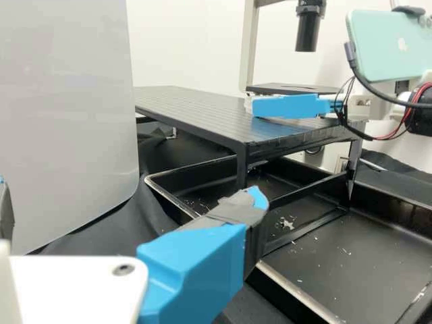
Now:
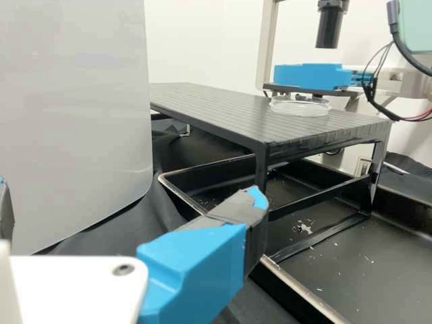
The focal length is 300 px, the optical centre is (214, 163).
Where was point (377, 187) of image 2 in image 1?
[354, 184]
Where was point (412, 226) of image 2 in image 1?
[387, 219]
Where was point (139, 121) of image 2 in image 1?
[124, 124]
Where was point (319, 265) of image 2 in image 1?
[300, 258]
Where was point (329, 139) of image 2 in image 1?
[306, 138]
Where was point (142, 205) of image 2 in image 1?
[128, 206]
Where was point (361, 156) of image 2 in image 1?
[340, 154]
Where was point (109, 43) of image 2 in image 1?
[93, 49]
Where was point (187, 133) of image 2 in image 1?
[173, 135]
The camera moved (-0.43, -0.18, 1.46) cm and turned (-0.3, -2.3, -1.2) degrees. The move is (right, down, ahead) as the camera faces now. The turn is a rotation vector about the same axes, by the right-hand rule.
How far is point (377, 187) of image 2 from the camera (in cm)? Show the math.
In image 1: (354, 184)
Lens distortion: small
Corrected for the turn = (354, 184) rotated by (0.3, 2.3, 1.2) degrees = (368, 186)
Disparity in x = 368 − 377 = -9 px, too small to triangulate
Depth ≈ 46.4 cm
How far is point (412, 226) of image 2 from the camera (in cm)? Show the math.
In image 1: (387, 219)
Lens distortion: too large to triangulate
Depth ≈ 43.4 cm
